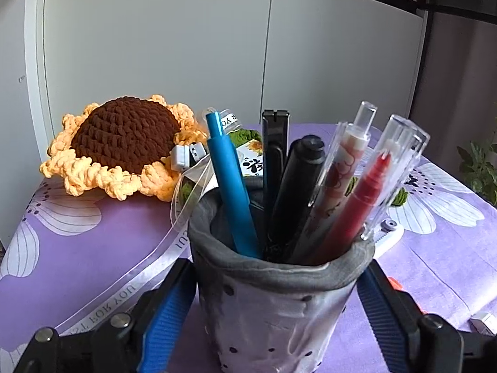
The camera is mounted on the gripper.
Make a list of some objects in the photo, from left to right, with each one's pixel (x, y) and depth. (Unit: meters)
crochet sunflower: [121, 147], 0.247 m
blue pen: [234, 194], 0.115 m
black pen: [275, 123], 0.105 m
black pen: [306, 159], 0.090 m
clear plastic pen: [350, 141], 0.093 m

